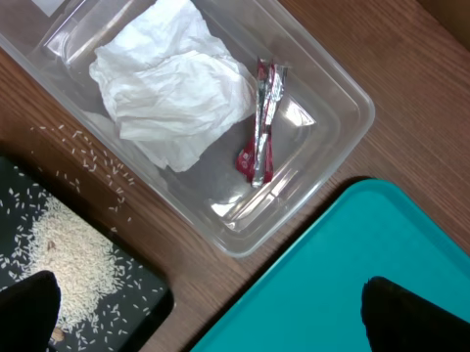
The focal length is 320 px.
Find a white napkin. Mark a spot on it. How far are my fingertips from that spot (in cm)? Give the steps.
Where the fingertips would meet: at (210, 290), depth: about 9.5 cm
White napkin: at (177, 88), depth: about 32.8 cm
Forward = object depth - fingertip depth = 32.8 - 9.5 = 23.3 cm
Right of the fingertips: about -3.6 cm
Down from the fingertips: about -12.6 cm
Straight-line distance = sqrt(forward^2 + right^2 + down^2) = sqrt(23.3^2 + (-3.6)^2 + (-12.6)^2) = 26.7 cm
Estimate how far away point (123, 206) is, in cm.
36.8
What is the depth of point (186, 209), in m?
0.275
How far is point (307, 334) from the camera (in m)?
0.386
